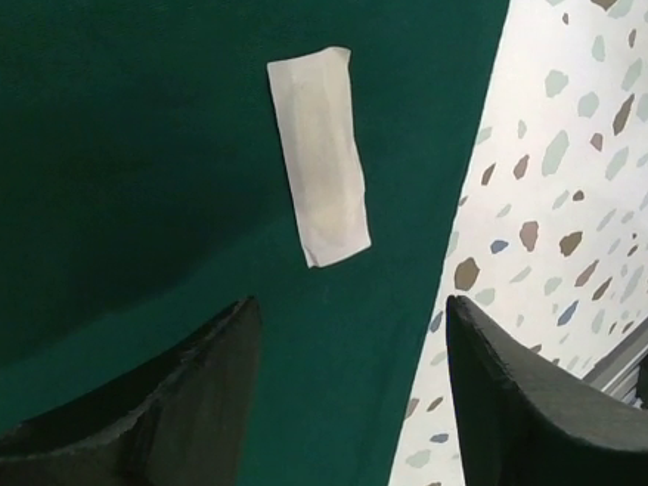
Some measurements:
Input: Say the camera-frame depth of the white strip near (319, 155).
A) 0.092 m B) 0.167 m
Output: B
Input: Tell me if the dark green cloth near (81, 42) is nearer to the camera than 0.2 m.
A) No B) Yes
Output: B
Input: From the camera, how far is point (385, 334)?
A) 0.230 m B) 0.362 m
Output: A
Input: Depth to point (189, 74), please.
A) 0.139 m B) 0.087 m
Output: A
